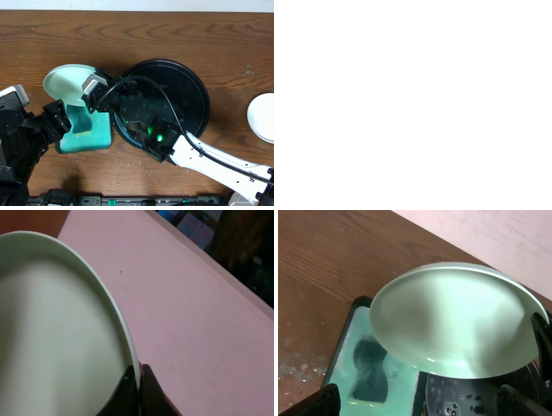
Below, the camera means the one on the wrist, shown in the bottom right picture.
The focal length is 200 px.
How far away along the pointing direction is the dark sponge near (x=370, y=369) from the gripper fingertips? 10.1 inches
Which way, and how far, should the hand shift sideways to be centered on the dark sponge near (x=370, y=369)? 3.9 inches to the left
